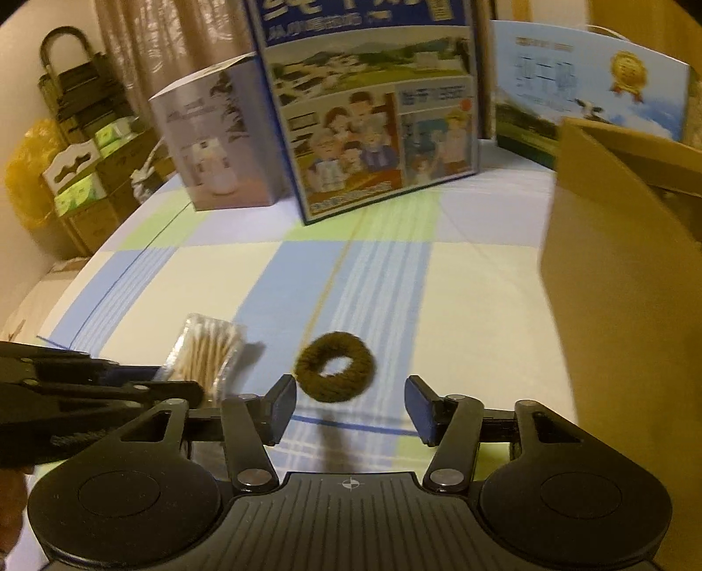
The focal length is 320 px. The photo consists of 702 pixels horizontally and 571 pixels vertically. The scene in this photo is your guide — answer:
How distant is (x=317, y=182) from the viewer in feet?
1.023

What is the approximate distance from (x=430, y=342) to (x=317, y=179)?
196mm

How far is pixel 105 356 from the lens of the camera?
0.257 metres

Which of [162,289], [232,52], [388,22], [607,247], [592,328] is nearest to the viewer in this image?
[607,247]

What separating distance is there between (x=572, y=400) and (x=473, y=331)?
0.084 metres

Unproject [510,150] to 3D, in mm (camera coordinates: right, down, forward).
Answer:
(240, -229, 410)

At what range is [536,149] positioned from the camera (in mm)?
365

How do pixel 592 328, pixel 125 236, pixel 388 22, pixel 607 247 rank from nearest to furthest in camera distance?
pixel 607 247 → pixel 592 328 → pixel 388 22 → pixel 125 236

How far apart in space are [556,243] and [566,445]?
6.97 inches

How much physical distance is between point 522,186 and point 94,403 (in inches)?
16.93

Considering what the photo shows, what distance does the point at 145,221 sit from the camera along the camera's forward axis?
45.1 cm

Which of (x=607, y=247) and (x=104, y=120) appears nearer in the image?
(x=607, y=247)

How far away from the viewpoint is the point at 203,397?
0.605ft

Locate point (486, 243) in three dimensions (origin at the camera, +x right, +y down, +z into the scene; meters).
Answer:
(0.123, -0.054, 0.274)

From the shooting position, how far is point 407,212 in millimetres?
328

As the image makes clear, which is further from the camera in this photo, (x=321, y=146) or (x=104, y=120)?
(x=104, y=120)

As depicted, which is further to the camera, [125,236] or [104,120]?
[104,120]

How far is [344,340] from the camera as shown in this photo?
0.693 ft

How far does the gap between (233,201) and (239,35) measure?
1248mm

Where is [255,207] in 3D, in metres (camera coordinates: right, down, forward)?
(-0.119, -0.124, 0.394)

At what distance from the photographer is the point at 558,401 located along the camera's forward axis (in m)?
0.166

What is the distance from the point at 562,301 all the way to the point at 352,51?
268 millimetres

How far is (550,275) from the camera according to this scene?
0.209 metres
